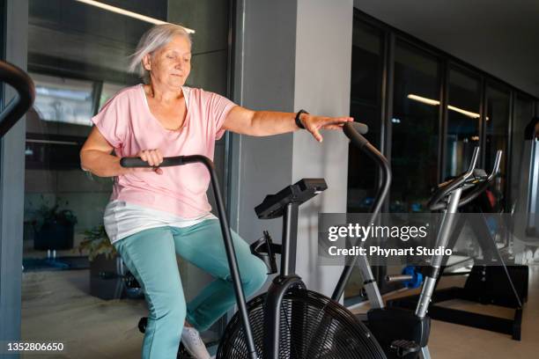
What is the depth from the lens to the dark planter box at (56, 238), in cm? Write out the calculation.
Edges: (33, 236), (74, 236)
Real span parallel to the image plane ≈ 18.0 cm
Span in pixels = 74 − 33 = 41 px
Focal length ≈ 530 px
Depth = focal length × real span ÷ span in pixels = 530 × 18.0 ÷ 41 = 232.7 cm
